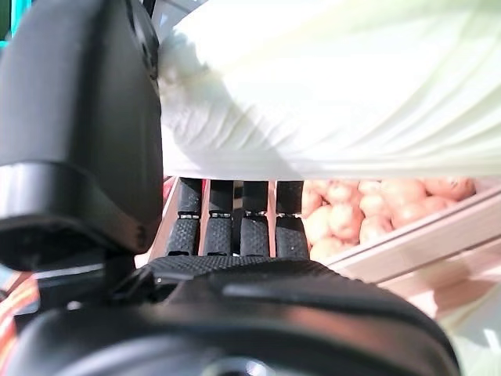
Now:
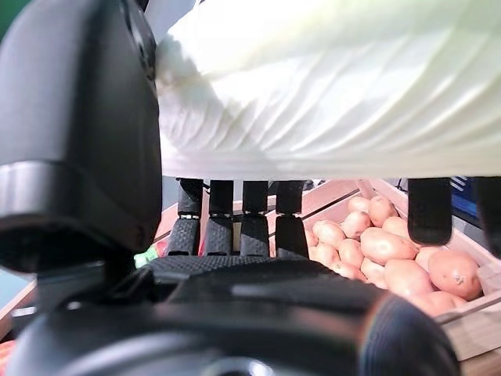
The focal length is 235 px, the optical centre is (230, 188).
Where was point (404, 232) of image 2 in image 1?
hidden
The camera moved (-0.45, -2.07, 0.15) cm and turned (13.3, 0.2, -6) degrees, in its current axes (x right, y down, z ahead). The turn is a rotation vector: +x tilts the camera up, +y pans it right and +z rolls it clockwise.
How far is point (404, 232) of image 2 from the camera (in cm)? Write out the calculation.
Match in image 1: hidden, so can't triangulate
Estimated depth ≈ 43.5 cm
